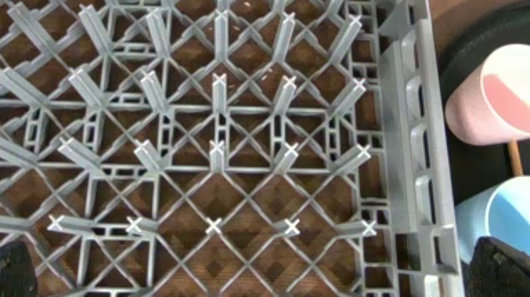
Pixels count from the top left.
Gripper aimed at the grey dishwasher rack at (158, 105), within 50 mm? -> no
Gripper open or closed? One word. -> Open
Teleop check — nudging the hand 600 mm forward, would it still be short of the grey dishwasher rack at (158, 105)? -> no
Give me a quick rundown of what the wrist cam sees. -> A grey dish rack with rows of upright prongs fills most of the view, sitting on a brown wood-look surface. On the right there's a pink cup and a light blue cup next to something black. Dark gripper fingertips show at the bottom corners.
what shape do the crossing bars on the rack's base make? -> They form a lattice of diamond shapes.
